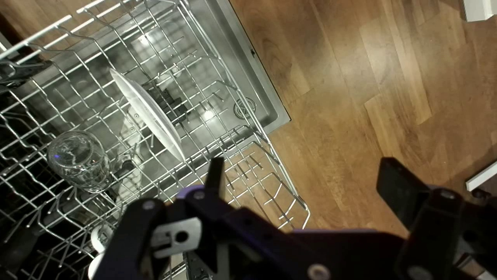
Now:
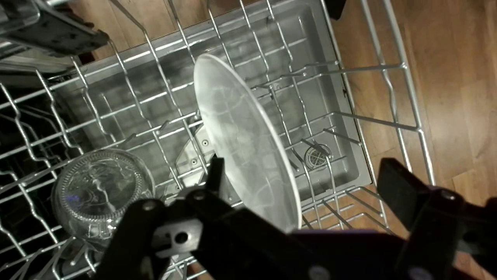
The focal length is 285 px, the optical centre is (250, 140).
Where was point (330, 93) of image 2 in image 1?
[241, 56]
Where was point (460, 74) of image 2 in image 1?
[357, 17]
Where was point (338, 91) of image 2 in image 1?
[248, 53]
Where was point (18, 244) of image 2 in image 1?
[30, 200]
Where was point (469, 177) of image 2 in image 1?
[377, 100]
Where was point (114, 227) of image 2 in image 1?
[84, 169]
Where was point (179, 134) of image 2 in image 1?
[116, 113]
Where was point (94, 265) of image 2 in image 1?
[82, 203]
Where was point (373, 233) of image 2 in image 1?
on the gripper
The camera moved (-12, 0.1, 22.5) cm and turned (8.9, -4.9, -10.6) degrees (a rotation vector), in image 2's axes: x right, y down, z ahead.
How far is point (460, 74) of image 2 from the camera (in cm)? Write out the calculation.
Same point in image 1: (357, 17)
Lens distortion: small
With the camera's turn undone = (357, 17) rotated by (-8.9, 4.9, 10.6) degrees = (397, 86)
Parallax in x = 397 - 460 = -63 px
Pixels from centre = 397 - 250 = 147 px
Depth = (focal length * move right - pixels from centre * move ahead) / parallax = (285 * (-12) - 147 * 22.5) / (-63) = (-3420 - 3307.5) / (-63) = -6727.5 / (-63) = 106.8 cm
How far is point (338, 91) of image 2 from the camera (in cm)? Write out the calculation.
Same point in image 1: (248, 53)
Lens distortion: small
With the camera's turn undone = (248, 53) rotated by (-8.9, 4.9, 10.6) degrees = (284, 102)
Parallax in x = 284 - 338 = -54 px
Pixels from centre = 284 - 250 = 34 px
Depth = (focal length * move right - pixels from centre * move ahead) / parallax = (285 * (-12) - 34 * 22.5) / (-54) = (-3420 - 765) / (-54) = -4185 / (-54) = 77.5 cm
